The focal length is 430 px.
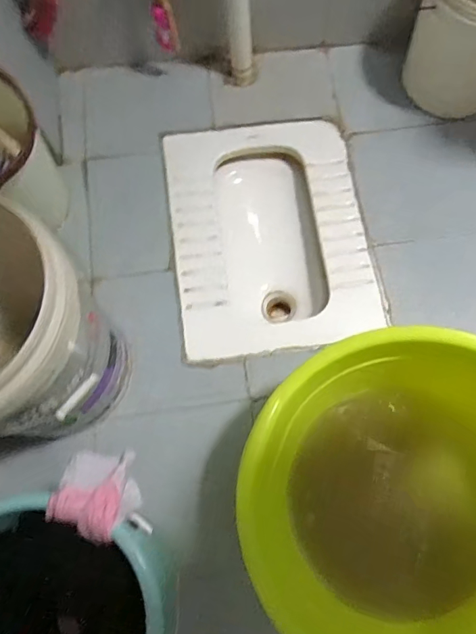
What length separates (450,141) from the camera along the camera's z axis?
3.441 feet

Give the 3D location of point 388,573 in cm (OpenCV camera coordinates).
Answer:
(23.4, 39.9, 61.5)

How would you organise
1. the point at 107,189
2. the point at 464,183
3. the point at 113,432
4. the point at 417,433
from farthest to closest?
the point at 107,189, the point at 464,183, the point at 113,432, the point at 417,433

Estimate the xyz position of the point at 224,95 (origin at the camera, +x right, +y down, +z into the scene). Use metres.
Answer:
(-0.025, -0.531, 1.111)

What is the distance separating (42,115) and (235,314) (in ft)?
1.97

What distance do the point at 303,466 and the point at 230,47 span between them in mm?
994

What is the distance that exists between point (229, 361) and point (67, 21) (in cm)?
80.2

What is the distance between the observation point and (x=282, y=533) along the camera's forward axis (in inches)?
25.87

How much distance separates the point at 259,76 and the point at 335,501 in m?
0.98

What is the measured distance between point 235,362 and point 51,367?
14.65 inches

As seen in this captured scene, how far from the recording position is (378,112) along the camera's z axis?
106.6cm

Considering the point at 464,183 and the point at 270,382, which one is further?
the point at 464,183

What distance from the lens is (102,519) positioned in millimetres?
537

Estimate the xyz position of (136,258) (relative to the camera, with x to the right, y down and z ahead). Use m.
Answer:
(-0.243, -0.137, 1.121)

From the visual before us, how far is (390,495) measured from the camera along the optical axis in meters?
0.68

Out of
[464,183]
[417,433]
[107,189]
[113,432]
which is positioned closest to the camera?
[417,433]

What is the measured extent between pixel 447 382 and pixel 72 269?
2.019 feet

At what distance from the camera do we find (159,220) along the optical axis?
3.702 feet

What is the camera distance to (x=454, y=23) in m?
0.83

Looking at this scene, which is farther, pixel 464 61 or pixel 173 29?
pixel 173 29

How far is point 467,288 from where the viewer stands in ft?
2.92

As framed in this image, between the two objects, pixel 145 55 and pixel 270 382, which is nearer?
pixel 270 382

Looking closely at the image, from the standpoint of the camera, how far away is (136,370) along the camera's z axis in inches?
34.60
